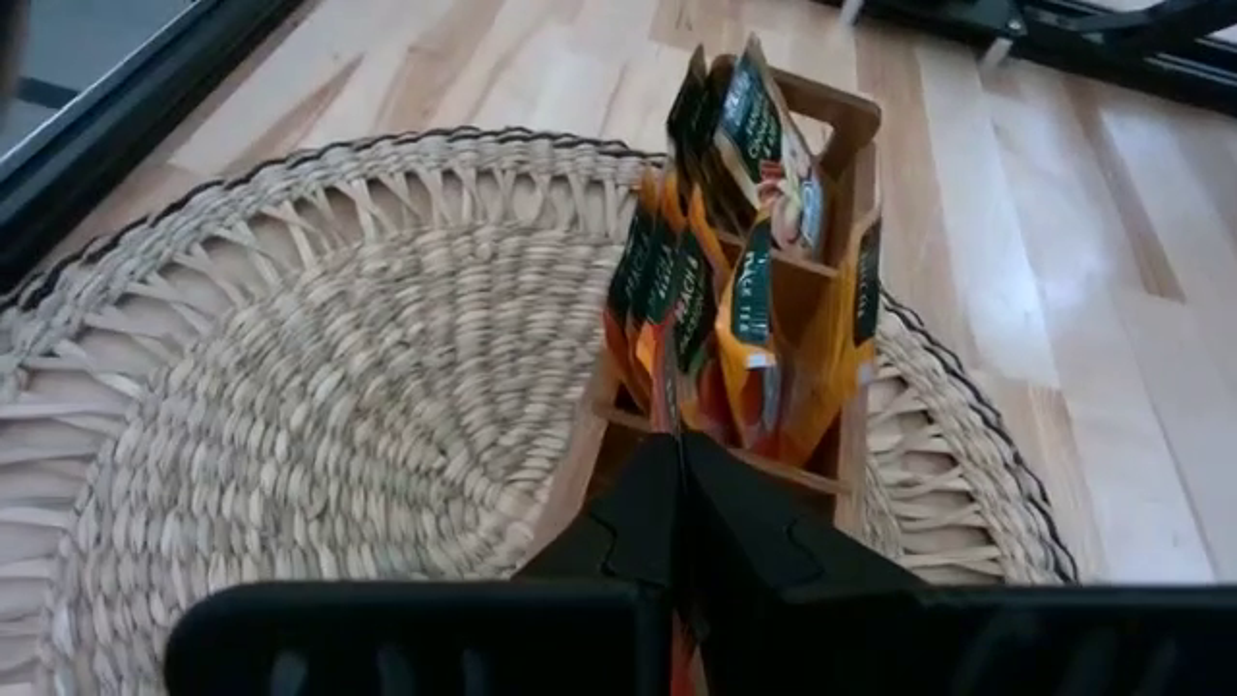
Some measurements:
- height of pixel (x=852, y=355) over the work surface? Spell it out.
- Eight centimetres.
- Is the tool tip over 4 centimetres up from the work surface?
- Yes.
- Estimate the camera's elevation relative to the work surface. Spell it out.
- Twenty centimetres.
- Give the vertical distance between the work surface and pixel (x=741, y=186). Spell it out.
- Seven centimetres.
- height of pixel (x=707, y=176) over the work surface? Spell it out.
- Seven centimetres.
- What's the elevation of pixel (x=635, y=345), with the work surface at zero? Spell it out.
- Seven centimetres.
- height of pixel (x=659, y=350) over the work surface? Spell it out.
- Seven centimetres.
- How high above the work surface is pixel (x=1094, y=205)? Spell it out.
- Zero centimetres.
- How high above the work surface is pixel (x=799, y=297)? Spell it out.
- Five centimetres.
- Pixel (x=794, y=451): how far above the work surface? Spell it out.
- Five centimetres.
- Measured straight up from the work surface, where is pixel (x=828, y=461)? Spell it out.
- Five centimetres.
